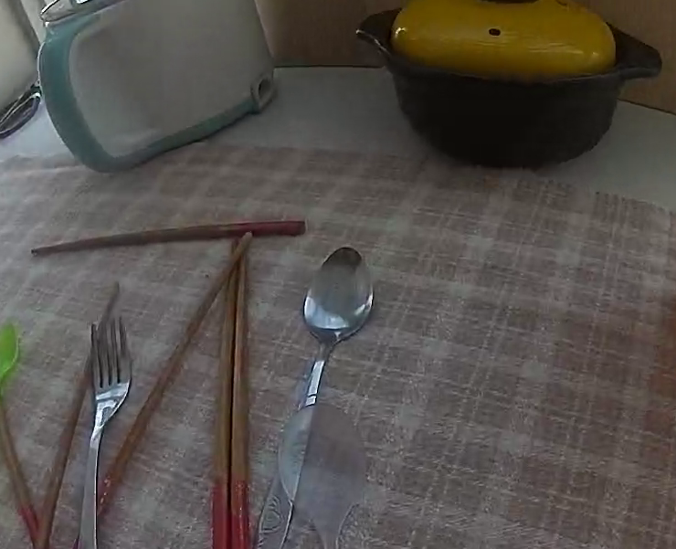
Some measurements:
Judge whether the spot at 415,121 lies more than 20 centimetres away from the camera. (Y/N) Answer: Y.
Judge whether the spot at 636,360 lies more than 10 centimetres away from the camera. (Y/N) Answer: Y.
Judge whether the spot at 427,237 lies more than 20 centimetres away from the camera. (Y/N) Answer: Y.
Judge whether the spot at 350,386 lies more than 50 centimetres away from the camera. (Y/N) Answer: N.
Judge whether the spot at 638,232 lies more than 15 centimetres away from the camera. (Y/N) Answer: Y.
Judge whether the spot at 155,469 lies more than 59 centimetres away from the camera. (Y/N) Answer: N.
